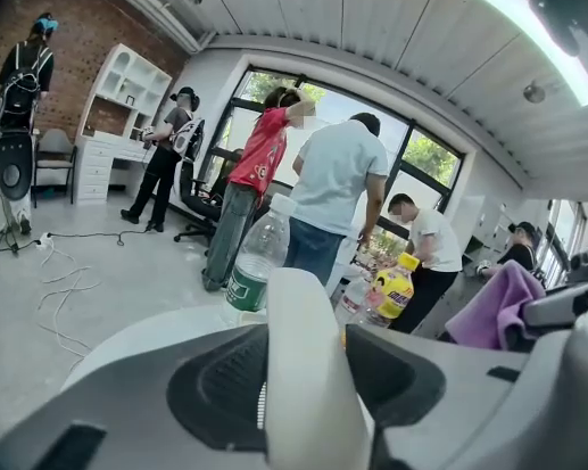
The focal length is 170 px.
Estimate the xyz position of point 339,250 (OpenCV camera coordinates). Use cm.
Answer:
(49.0, 17.2, 179.6)

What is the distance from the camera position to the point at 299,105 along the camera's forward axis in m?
0.888

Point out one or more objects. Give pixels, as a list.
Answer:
- handset (305,379)

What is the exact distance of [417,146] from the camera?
197.5cm

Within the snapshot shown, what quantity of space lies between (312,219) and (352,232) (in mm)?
989

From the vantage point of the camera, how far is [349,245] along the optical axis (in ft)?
5.779

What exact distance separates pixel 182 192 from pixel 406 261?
2.049 metres

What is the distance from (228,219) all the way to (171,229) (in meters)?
1.270

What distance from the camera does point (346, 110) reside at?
210.5 centimetres

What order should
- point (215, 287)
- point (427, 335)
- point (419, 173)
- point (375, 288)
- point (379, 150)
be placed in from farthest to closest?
point (419, 173), point (427, 335), point (215, 287), point (379, 150), point (375, 288)

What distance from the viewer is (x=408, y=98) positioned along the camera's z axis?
1605 millimetres

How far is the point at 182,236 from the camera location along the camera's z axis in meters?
1.720

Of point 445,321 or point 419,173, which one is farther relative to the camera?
point 419,173

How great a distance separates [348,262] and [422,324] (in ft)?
3.964

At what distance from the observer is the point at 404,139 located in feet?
6.477

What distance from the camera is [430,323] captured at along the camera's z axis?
1.534 m

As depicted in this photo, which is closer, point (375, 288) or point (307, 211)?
point (375, 288)

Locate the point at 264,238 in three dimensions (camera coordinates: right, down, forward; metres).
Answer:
(-0.039, 0.004, 0.222)
